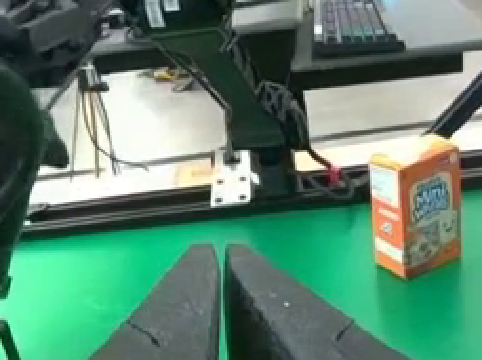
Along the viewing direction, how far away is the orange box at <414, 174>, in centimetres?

It's roughly 56.5 cm from the lens.

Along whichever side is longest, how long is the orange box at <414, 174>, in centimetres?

It measures roughly 13.2 cm.

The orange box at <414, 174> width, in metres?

Around 0.083 m, I'd say.

